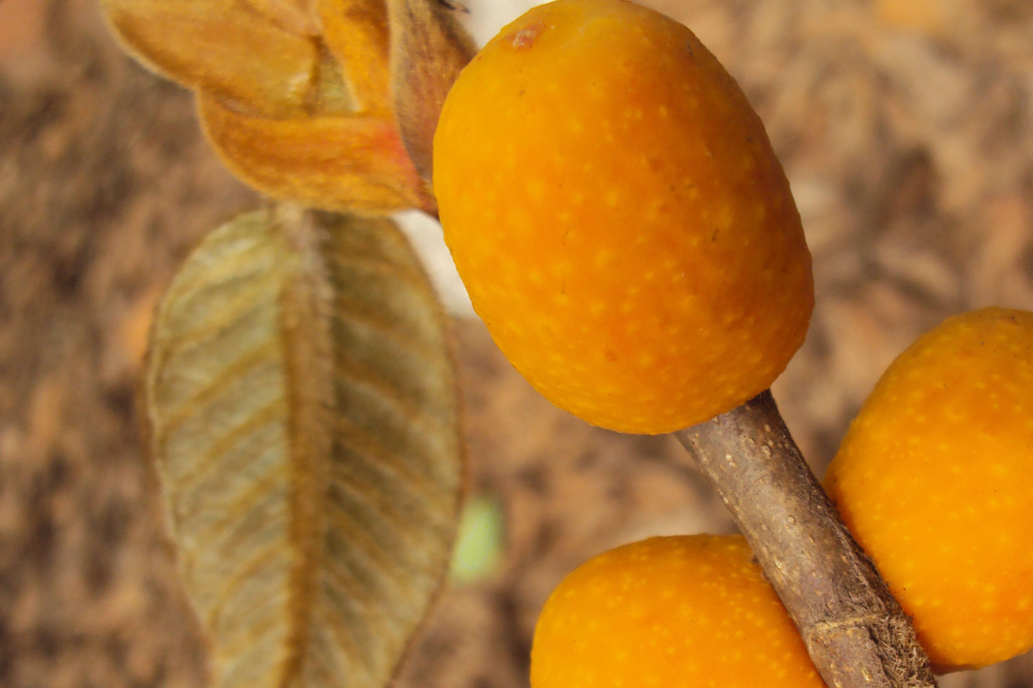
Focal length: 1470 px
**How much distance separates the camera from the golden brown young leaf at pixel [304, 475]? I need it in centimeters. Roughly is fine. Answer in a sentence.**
The camera sees the golden brown young leaf at pixel [304, 475] at a depth of 8 cm.

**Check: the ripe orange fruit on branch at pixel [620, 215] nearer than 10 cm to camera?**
Yes.

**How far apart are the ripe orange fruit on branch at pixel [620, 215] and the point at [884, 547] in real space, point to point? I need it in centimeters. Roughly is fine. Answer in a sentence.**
Going straight from the ripe orange fruit on branch at pixel [620, 215] to the point at [884, 547] covers 2 cm.

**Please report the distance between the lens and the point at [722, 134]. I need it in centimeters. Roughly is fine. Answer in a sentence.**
From where the picture was taken, the point at [722, 134] is about 6 cm away.

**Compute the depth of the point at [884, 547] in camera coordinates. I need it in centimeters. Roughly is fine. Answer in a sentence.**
From the lens, the point at [884, 547] is about 7 cm away.

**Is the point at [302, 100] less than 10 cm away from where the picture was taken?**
Yes.

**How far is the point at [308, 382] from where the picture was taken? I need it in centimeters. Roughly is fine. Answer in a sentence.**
As far as I can tell, the point at [308, 382] is 8 cm from the camera.

